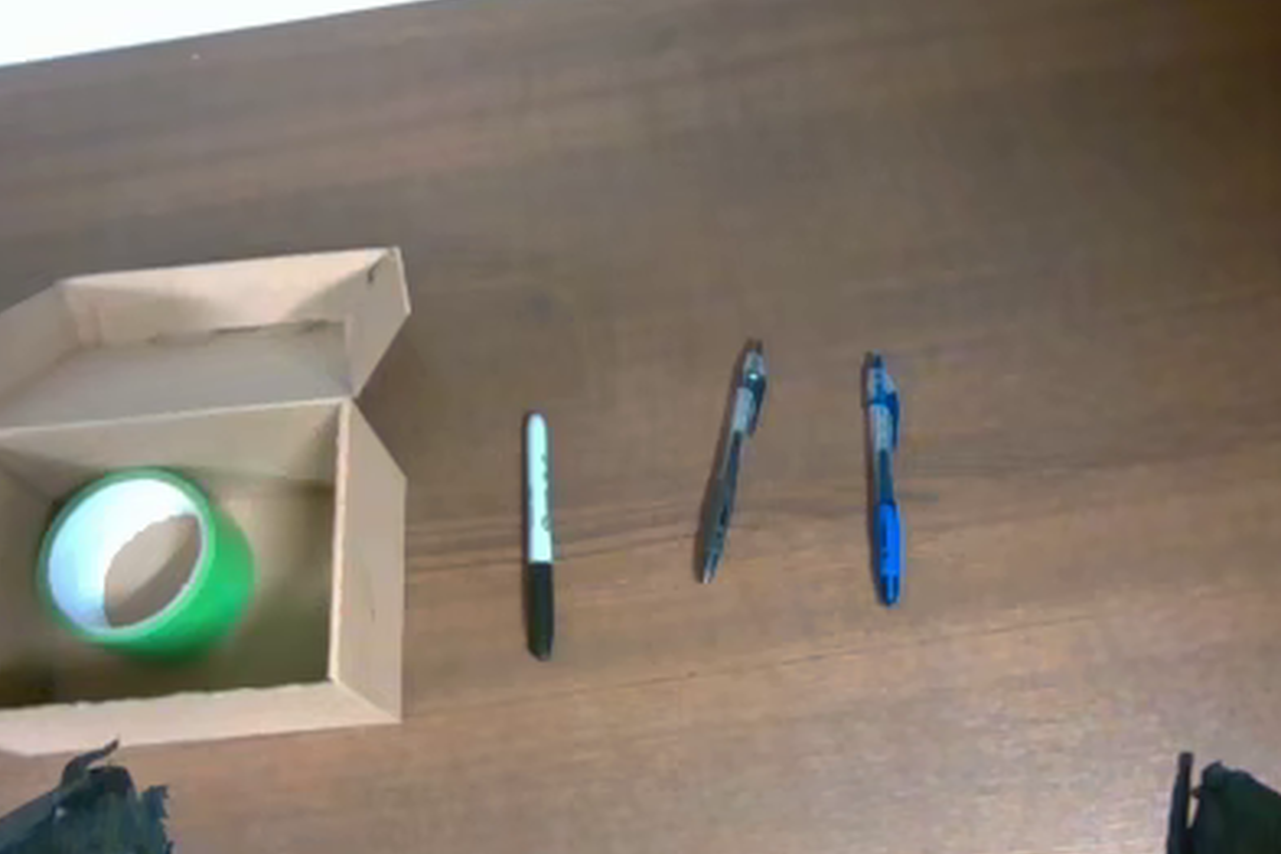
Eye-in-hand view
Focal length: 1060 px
depth from camera for the box
Use cm.

Roughly 54.5 cm.

Wider than 20 cm? I mean the green roll.

No.

distance from the box near [190, 369] to the green roll near [138, 500]? Use cm.

Roughly 7.2 cm.

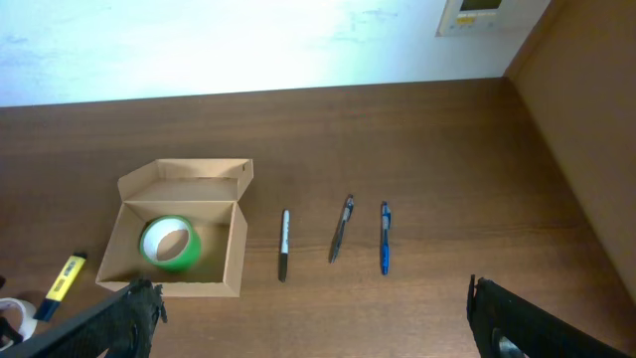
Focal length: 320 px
depth from camera for the box
Use cm.

Roughly 59.6 cm.

distance from the box near [191, 188] to the green roll near [169, 224]? Use cm.

Roughly 7.4 cm.

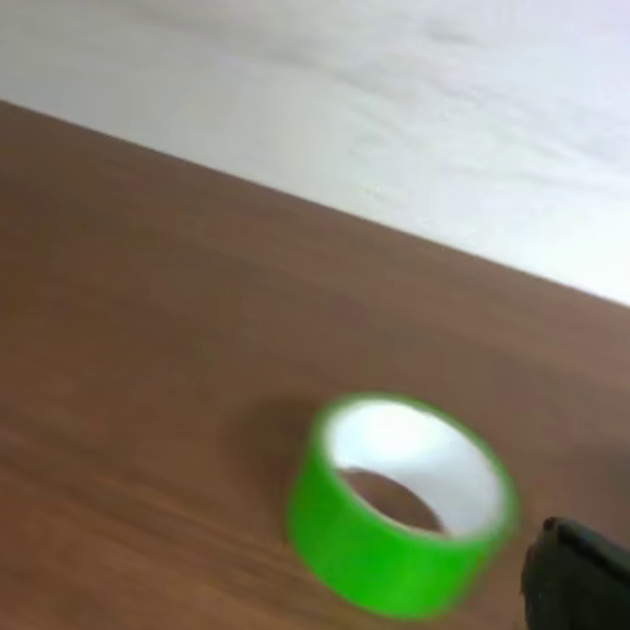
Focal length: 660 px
depth from camera for the green roll
Use cm.

Roughly 26.3 cm.

